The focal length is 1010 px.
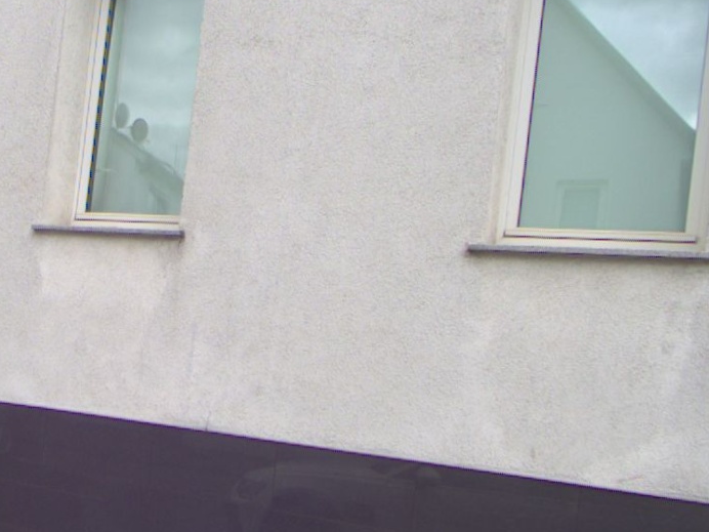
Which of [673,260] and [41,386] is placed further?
[41,386]

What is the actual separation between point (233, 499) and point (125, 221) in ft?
4.95

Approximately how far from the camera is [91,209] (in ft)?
16.7

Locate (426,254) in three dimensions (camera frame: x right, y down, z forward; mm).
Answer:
(273, -40, 4337)

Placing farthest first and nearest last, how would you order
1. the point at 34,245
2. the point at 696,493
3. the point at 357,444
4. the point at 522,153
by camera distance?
the point at 34,245 → the point at 522,153 → the point at 357,444 → the point at 696,493

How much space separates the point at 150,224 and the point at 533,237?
179 cm

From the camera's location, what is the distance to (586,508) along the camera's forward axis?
13.1 feet

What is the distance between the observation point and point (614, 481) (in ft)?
13.1

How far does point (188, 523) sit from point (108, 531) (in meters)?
0.39

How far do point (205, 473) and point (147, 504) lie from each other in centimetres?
33

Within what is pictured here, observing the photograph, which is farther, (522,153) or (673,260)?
(522,153)

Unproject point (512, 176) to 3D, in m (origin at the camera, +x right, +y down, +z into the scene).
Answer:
(0.63, -0.35, 4.56)

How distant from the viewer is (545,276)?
4202mm

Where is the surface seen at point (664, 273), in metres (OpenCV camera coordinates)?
(1.10, 0.04, 4.10)

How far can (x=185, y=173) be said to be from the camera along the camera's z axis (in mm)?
5000

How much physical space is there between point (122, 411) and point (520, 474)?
5.81ft

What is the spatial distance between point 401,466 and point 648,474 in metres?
0.88

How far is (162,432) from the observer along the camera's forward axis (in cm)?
450

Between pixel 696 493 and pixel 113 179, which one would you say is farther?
pixel 113 179

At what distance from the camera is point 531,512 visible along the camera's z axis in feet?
13.2

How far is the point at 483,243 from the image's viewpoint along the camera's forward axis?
14.0 feet

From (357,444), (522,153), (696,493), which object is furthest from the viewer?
(522,153)

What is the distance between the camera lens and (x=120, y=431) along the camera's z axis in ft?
15.0
